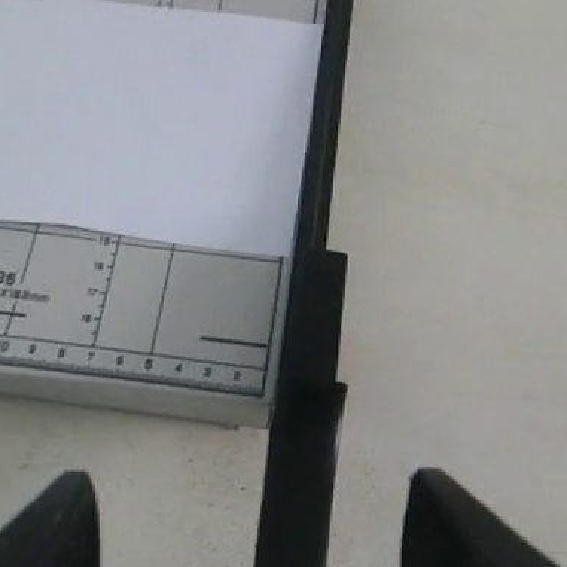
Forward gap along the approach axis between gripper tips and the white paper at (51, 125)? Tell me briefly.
About 19.2 centimetres, forward only.

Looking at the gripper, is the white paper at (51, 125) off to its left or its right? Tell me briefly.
Left, I think.

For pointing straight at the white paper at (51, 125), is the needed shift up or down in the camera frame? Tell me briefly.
Direction: up.

